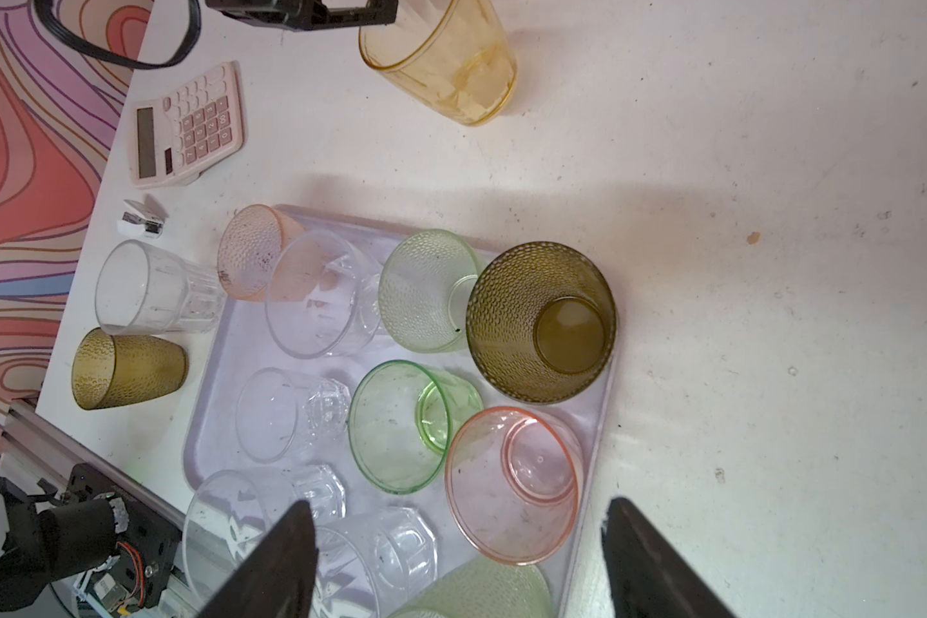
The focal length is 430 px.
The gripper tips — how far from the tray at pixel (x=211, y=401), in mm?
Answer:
433 millimeters
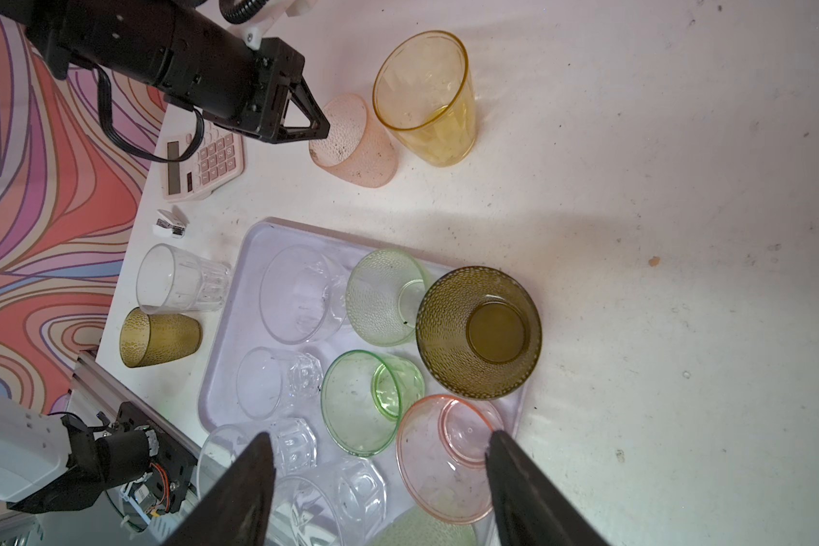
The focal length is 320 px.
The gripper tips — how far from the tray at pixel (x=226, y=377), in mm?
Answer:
404 millimeters
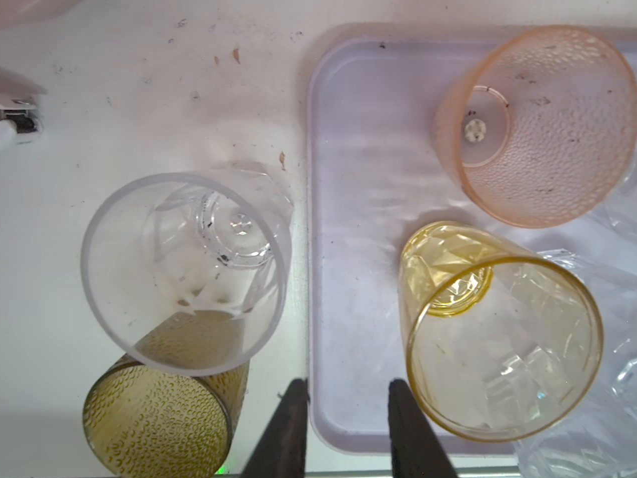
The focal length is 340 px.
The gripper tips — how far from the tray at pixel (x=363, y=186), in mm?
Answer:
138 millimeters
